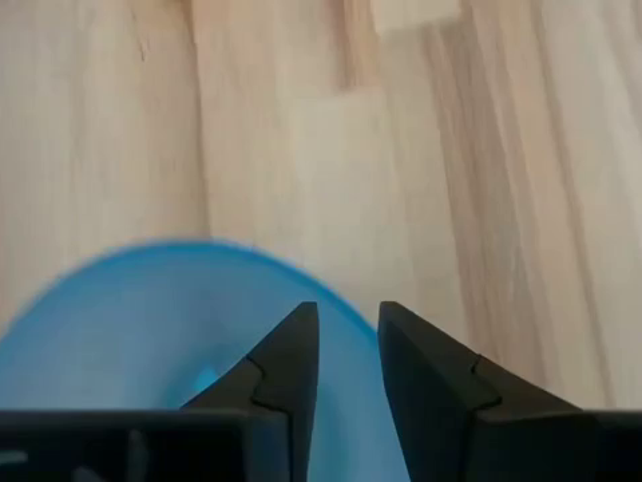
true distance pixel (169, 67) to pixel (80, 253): 4.3 inches
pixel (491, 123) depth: 8.0 inches
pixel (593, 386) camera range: 7.2 inches
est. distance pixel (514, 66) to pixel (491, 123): 1.2 inches
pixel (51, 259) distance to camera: 8.9 inches
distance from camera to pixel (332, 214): 8.2 inches
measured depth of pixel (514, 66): 8.1 inches
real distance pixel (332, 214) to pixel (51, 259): 6.0 inches
